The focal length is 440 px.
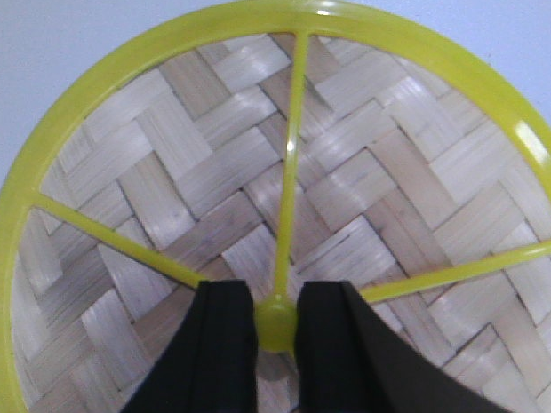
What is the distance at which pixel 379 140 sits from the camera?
146 mm

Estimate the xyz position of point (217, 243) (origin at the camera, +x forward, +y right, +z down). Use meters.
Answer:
(0.137, -0.018, 0.012)

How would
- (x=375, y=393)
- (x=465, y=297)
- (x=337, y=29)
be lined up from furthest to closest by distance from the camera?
(x=337, y=29) → (x=465, y=297) → (x=375, y=393)

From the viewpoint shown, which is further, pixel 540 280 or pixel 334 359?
pixel 540 280

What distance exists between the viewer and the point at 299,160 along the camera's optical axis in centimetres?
14.1

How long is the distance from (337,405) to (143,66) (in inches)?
5.02

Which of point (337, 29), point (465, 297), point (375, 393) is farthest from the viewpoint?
point (337, 29)

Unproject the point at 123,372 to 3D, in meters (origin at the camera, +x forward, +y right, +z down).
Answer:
(0.133, -0.045, 0.050)

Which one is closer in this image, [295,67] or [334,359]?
[334,359]

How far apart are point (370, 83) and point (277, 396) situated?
10.5 centimetres

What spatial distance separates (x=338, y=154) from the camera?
0.143 m

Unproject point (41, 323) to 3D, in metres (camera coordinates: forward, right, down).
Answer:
(0.142, -0.075, 0.038)

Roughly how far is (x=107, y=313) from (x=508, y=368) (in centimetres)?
12.1

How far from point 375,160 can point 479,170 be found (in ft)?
0.112

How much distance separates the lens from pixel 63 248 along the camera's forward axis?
5.66 inches

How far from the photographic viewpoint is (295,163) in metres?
0.141

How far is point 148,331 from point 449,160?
110 mm

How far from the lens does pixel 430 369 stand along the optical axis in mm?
79

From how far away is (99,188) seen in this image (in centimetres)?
14.6

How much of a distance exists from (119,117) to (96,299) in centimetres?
6.2

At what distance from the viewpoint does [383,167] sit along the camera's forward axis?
14.4 cm

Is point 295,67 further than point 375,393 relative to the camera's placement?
Yes

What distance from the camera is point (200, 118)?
0.148m
